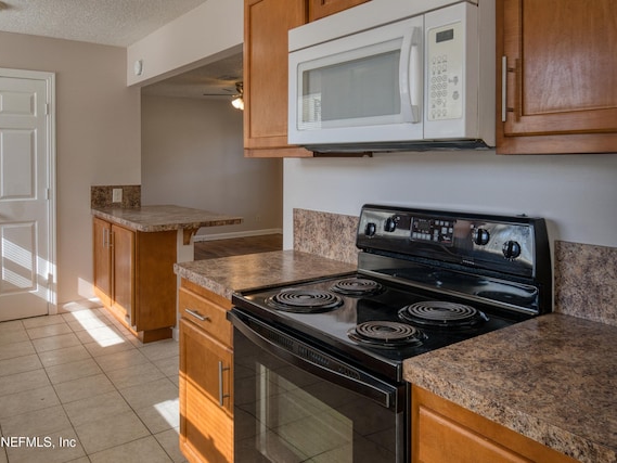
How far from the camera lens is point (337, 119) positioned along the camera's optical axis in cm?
165

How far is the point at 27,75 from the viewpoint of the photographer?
13.5 ft

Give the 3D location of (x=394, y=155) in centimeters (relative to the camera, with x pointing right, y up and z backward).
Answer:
(32, 28, -196)

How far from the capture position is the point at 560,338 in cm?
125

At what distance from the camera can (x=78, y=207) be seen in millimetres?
4416

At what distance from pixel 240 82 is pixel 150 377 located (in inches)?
162

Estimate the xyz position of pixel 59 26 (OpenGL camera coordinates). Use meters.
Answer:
(-1.82, 1.50, -3.86)

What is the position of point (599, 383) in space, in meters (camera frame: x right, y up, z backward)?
(0.54, -0.28, -0.99)

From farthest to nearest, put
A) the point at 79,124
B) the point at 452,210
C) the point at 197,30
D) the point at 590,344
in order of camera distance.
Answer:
the point at 79,124 → the point at 197,30 → the point at 452,210 → the point at 590,344

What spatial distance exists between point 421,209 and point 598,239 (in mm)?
572

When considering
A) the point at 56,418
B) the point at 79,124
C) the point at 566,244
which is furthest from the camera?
the point at 79,124

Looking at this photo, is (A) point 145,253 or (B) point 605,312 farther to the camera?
(A) point 145,253

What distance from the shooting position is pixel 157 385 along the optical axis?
3025 mm

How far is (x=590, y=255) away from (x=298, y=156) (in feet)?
3.43

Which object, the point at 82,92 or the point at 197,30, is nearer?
the point at 197,30

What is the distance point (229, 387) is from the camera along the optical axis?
177 cm

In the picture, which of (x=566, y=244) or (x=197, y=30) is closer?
(x=566, y=244)

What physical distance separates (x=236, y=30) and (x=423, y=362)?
2.44m

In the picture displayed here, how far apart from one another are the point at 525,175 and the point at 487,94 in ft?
1.12

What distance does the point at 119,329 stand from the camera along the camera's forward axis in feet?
13.3

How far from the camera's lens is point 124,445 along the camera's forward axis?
7.77ft

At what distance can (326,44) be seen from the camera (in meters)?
1.67

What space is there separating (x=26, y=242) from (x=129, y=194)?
91 cm
